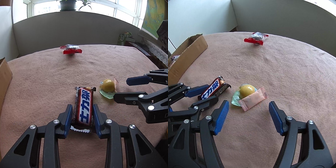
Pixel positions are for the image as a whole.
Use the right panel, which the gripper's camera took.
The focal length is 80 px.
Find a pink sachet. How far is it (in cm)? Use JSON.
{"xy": [253, 98], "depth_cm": 13.0}
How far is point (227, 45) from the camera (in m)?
0.244
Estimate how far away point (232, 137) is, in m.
0.107
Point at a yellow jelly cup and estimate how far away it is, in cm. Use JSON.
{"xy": [246, 92], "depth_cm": 13.2}
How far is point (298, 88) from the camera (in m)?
0.133
